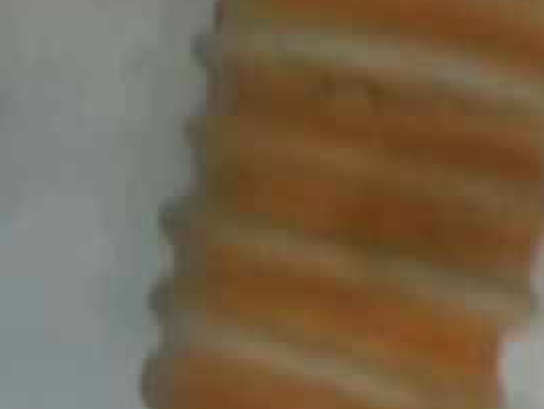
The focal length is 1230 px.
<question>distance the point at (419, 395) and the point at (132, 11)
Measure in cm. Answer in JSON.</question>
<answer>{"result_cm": 9.4}</answer>
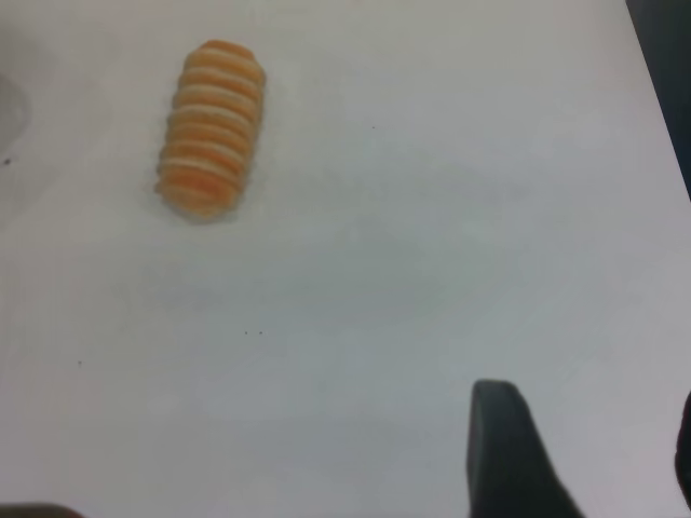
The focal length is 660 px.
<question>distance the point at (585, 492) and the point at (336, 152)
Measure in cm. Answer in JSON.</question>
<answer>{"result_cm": 28.9}</answer>
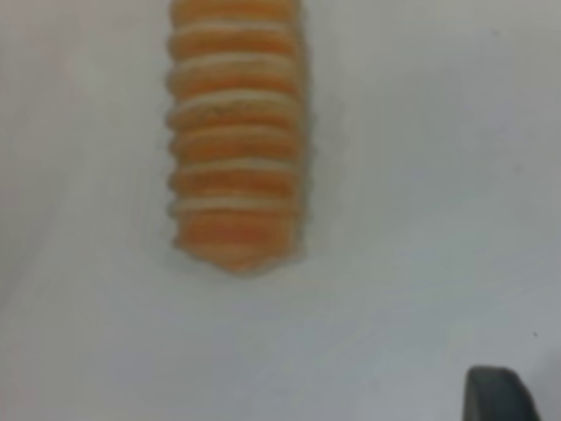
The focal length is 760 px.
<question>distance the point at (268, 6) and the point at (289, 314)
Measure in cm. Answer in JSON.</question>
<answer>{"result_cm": 13.9}</answer>
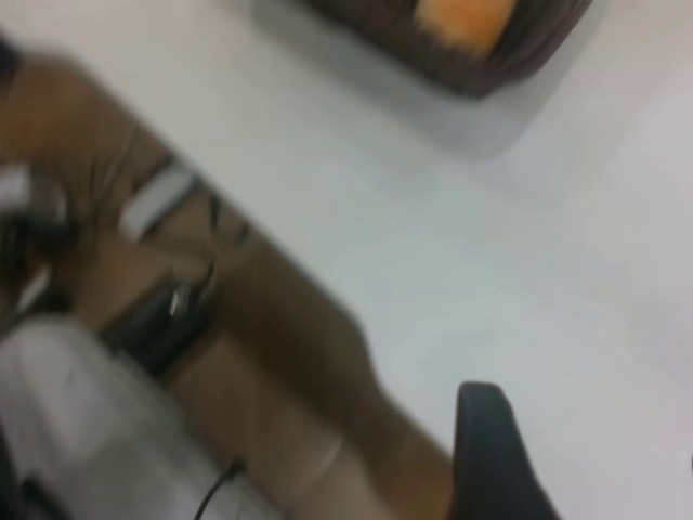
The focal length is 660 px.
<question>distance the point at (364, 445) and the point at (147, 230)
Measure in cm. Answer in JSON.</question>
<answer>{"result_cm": 68.1}</answer>
